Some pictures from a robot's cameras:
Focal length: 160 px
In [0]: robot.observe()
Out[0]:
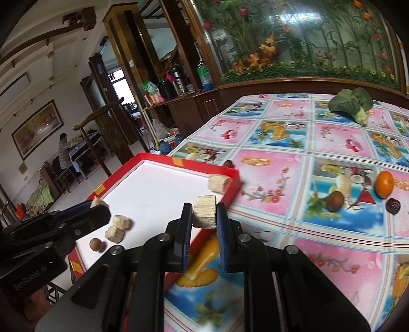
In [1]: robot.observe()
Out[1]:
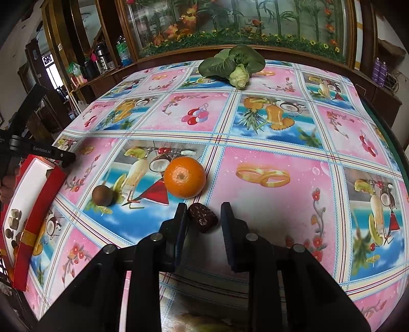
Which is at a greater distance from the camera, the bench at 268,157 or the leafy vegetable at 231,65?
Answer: the leafy vegetable
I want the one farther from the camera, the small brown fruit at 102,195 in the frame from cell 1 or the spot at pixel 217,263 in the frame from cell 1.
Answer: the small brown fruit at 102,195 in the frame from cell 1
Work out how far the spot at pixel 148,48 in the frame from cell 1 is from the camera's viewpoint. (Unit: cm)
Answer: 103.3 cm
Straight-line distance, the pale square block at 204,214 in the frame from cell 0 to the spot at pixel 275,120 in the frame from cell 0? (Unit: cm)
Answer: 35.8 cm
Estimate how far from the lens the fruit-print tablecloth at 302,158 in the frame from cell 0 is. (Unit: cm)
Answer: 22.7 cm
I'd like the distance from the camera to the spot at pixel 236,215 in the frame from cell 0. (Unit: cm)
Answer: 19.0 cm
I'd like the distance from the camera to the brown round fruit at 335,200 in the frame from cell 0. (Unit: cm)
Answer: 12.5 cm
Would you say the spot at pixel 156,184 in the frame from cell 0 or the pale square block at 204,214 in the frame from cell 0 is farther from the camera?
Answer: the spot at pixel 156,184 in the frame from cell 0
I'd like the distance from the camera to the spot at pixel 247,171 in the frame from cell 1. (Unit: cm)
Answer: 15.0 cm
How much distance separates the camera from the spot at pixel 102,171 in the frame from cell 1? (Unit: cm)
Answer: 18.7 cm
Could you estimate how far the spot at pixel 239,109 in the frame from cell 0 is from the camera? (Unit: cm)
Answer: 49.6 cm
